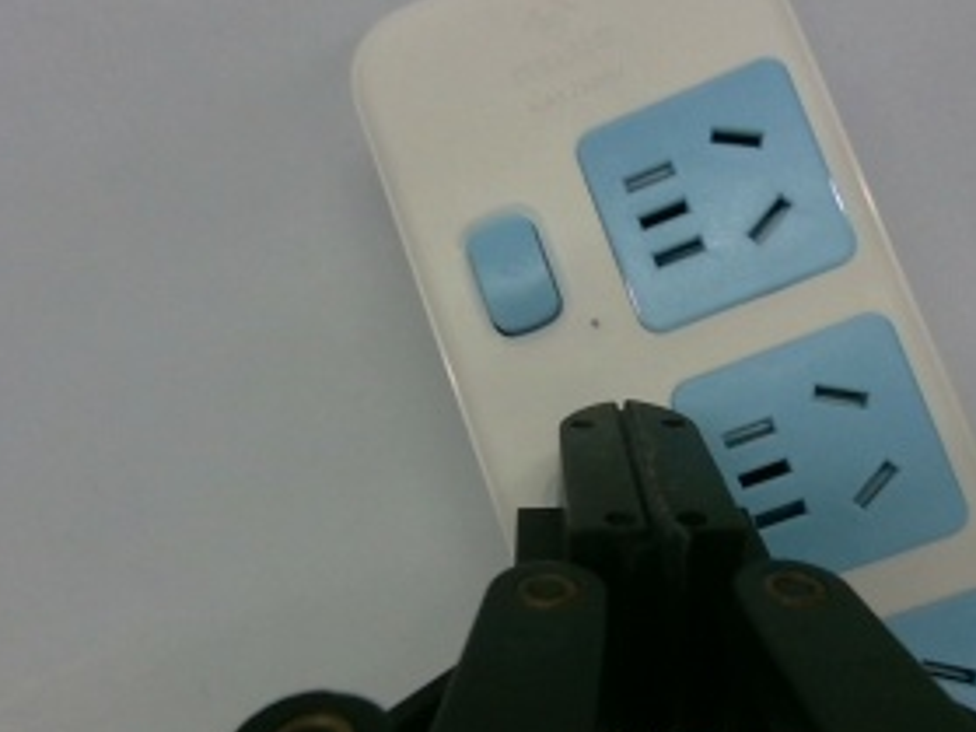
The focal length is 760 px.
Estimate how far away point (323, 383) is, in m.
0.155
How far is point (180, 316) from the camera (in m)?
0.161
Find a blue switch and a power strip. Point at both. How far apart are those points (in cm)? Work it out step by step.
Blue switch: pixel (505, 257), depth ≈ 11.9 cm
Power strip: pixel (655, 264), depth ≈ 11.6 cm
Offset in the image plane ≈ 2.3 cm
Depth offset = 11.9 - 11.6 = 0.3 cm
Straight-line distance = sqrt(offset in the image plane^2 + depth offset^2) = sqrt(2.3^2 + 0.3^2) = 2.3 cm
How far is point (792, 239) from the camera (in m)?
0.113
